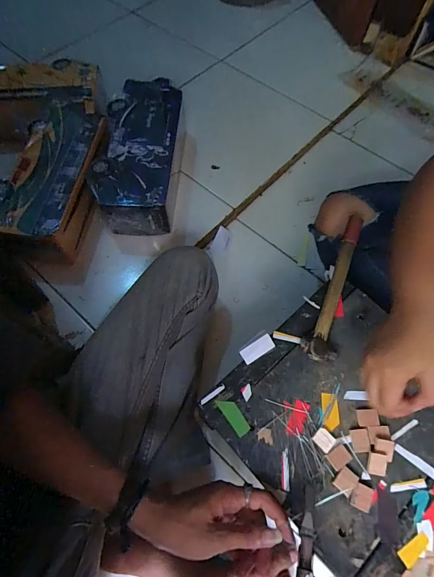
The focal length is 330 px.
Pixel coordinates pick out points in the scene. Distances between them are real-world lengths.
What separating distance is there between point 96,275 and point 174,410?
0.324 m

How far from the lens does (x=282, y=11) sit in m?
1.058

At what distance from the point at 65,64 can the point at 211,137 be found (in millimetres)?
396

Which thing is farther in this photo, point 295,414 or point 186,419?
point 186,419

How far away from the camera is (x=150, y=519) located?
348mm

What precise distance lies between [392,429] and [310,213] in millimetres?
514

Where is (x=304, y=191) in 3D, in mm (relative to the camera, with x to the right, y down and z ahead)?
(211, -235, 807)

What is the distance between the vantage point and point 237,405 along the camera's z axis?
411 millimetres

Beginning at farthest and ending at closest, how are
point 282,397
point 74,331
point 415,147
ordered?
point 415,147
point 74,331
point 282,397

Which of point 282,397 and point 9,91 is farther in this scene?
point 9,91

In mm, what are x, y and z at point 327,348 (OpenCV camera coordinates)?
(143, 77, 427)

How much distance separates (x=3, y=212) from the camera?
0.621m

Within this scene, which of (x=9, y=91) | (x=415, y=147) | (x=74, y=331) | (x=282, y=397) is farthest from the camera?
(x=415, y=147)

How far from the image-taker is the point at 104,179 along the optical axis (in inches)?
25.74

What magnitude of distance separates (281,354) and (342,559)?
0.222m

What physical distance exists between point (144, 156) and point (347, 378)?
0.555m

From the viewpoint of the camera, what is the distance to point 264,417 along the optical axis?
406 millimetres

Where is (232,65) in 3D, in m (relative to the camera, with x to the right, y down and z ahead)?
(0.049, -0.686, 1.020)

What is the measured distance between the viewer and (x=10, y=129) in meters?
0.736

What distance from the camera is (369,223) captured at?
52.8 cm

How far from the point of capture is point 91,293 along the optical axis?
2.196ft

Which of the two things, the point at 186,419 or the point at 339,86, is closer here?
the point at 186,419

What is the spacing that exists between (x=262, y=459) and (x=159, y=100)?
28.45 inches
